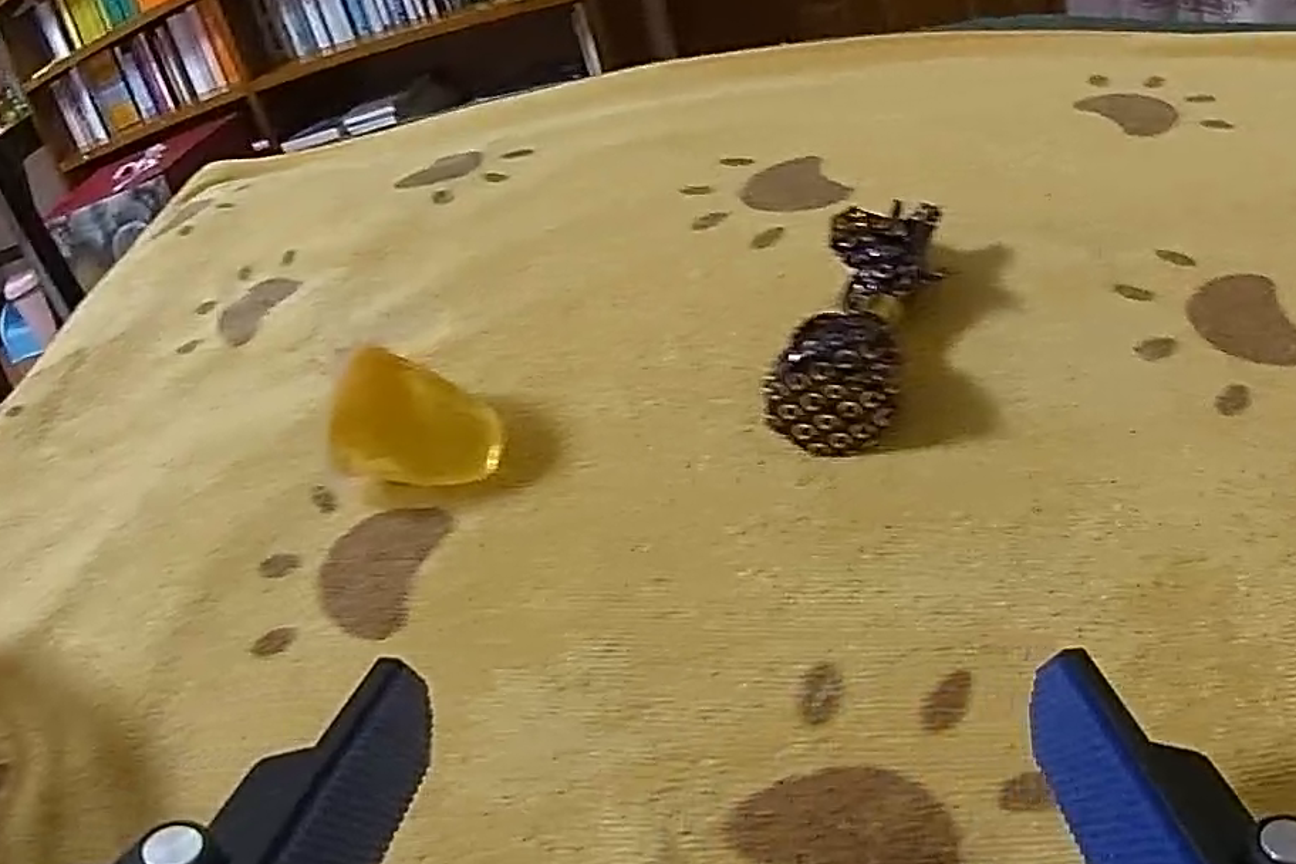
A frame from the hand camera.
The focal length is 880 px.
Prompt: Is the claim 'the dark patterned wrapped candy seen at (856, 341) is not on the right side of the photo' correct?
Response: no

Prompt: If the picture were rotated 90 degrees to the right, would the yellow jelly cup sit below or above the dark patterned wrapped candy seen at (856, 341)?
Response: above

Prompt: If the yellow jelly cup gets towed away from the middle of the image, which side goes first, left or right?
Response: left

